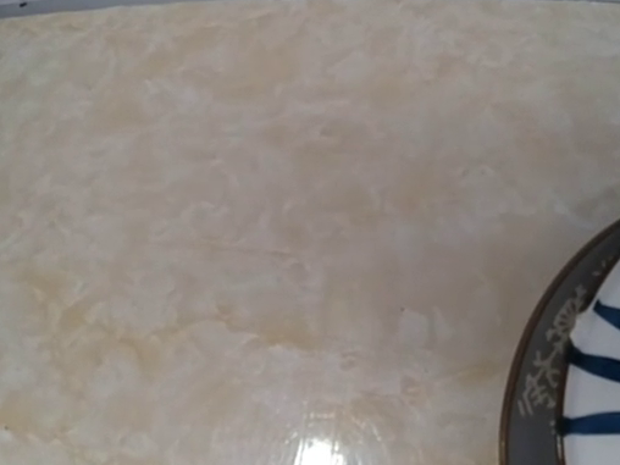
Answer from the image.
distance camera to the spot at pixel (81, 413) ... 27.6 cm
camera-to-spot at pixel (444, 271) distance ... 27.2 cm
Euclidean distance the spot at pixel (424, 305) to the spot at pixel (604, 90) ... 14.9 cm
viewer distance to the spot at pixel (604, 90) ... 29.7 cm
depth reading for the spot at pixel (576, 128) ... 29.1 cm
